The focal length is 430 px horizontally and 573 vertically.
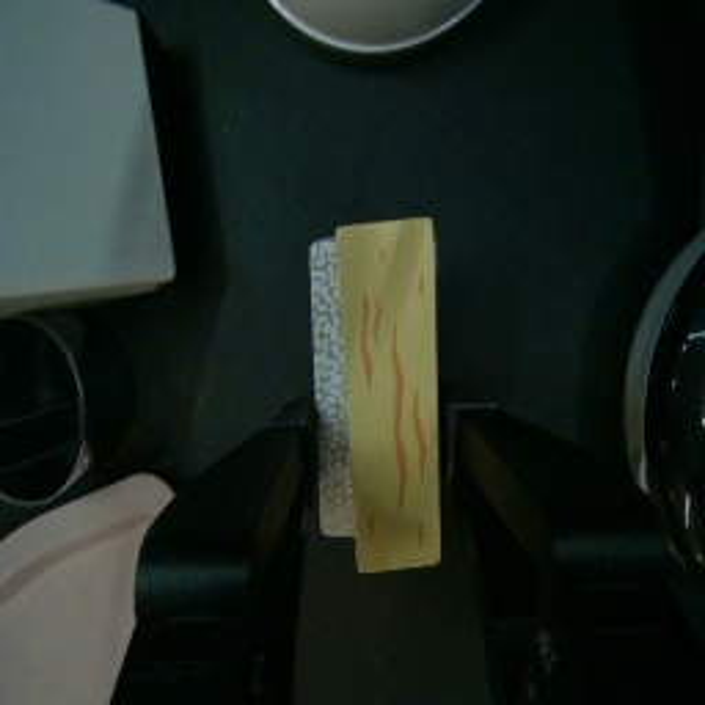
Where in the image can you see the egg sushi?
(386, 386)

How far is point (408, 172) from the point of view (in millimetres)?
177

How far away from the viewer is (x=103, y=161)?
0.146m

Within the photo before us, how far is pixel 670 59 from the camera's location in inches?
6.45

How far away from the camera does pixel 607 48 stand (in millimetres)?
166

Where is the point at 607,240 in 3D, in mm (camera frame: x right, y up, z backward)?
(101, 33, -171)

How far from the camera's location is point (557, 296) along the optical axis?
0.175 m

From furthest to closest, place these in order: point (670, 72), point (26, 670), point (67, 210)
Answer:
point (26, 670)
point (670, 72)
point (67, 210)

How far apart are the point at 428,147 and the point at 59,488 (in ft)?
0.593

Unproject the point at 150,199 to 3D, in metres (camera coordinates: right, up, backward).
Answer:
(-0.074, 0.041, -0.156)

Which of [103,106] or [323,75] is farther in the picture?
[323,75]

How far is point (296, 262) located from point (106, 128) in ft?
0.253

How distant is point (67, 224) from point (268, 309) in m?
0.077

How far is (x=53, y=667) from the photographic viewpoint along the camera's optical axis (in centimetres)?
21.8

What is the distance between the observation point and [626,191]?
0.554ft

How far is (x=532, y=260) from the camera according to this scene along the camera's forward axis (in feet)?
0.573

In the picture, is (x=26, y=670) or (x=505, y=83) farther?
(x=26, y=670)

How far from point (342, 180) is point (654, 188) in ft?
0.403
